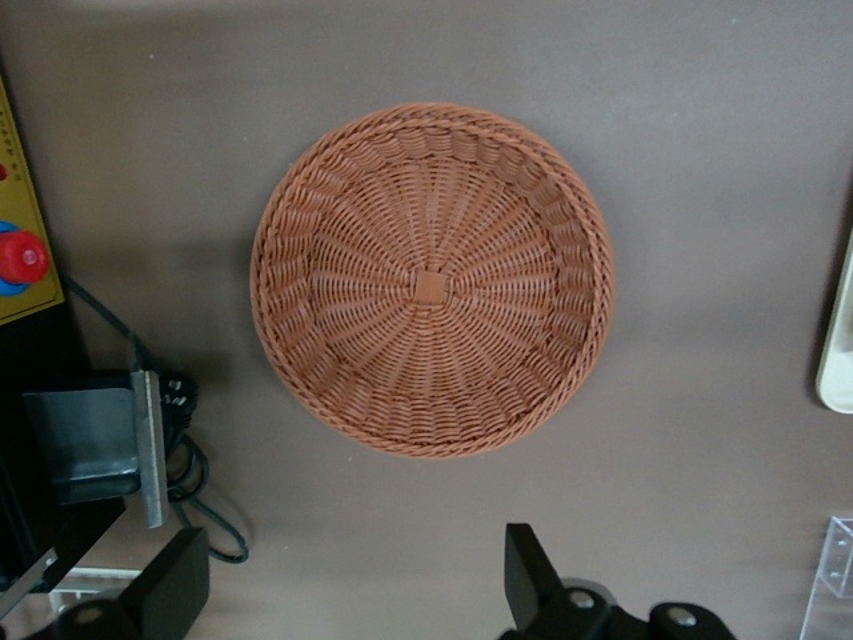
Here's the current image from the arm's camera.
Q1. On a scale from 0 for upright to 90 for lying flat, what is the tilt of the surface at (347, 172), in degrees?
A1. 31

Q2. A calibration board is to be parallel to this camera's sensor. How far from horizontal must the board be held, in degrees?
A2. 18

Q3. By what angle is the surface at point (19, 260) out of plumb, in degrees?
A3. 7

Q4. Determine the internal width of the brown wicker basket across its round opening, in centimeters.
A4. 27.2

